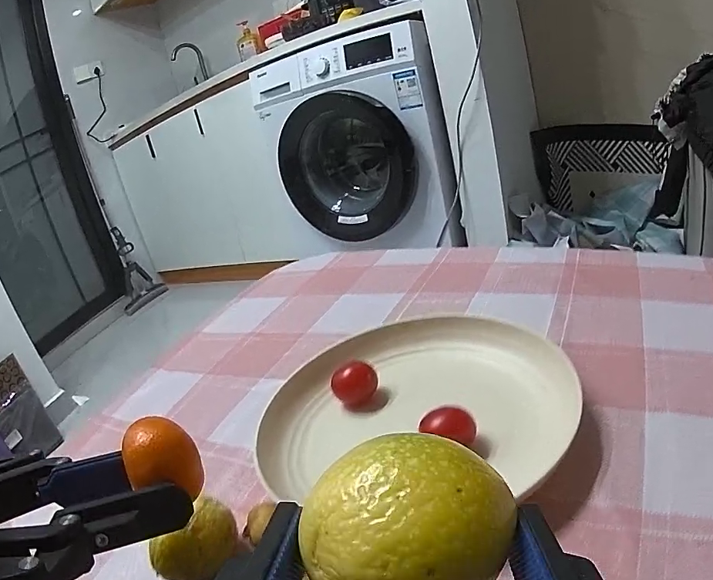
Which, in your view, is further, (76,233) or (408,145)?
(76,233)

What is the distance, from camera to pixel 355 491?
9.0cm

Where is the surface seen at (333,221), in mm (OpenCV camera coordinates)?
(-73, -213, 1462)

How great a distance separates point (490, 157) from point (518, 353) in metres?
1.01

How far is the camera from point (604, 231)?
51.06 inches

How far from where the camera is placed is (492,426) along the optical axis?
0.26 metres

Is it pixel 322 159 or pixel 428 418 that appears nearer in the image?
pixel 428 418

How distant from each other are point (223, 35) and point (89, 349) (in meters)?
1.63

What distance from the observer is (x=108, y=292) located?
2244mm

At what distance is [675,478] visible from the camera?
18.6 cm

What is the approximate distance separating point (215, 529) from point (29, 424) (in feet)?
4.85

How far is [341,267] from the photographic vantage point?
57.8 cm

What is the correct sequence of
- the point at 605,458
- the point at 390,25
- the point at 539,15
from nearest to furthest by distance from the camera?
the point at 605,458, the point at 390,25, the point at 539,15

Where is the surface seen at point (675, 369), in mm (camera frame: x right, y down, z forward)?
(211, 42, 260)

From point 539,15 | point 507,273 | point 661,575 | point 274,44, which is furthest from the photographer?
point 274,44

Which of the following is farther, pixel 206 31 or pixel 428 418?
pixel 206 31

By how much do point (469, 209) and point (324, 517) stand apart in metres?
1.27

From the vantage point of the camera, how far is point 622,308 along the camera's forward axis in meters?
0.34

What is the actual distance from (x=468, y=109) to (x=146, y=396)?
3.459 feet

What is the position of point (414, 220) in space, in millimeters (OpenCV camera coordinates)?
(161, -203, 1348)

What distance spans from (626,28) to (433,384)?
5.037 feet

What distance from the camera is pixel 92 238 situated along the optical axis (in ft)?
7.06

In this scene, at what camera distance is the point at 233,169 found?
1.78m
